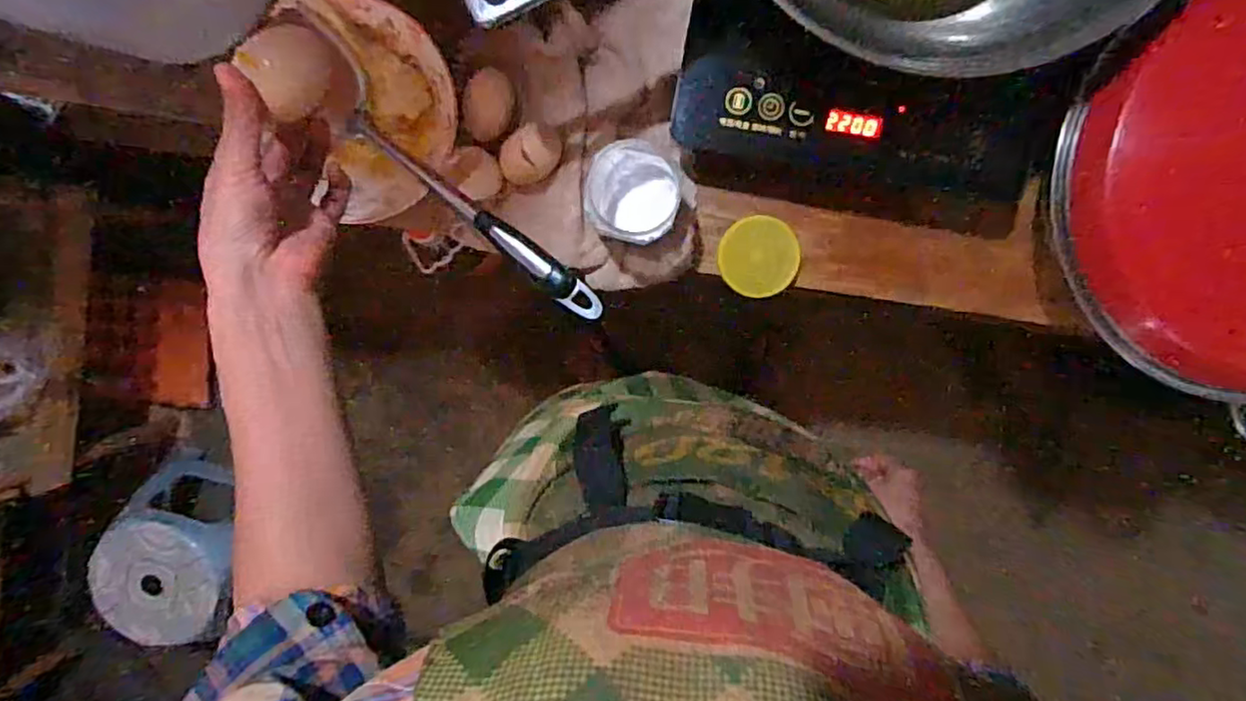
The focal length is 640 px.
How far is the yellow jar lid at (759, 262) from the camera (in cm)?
55.6
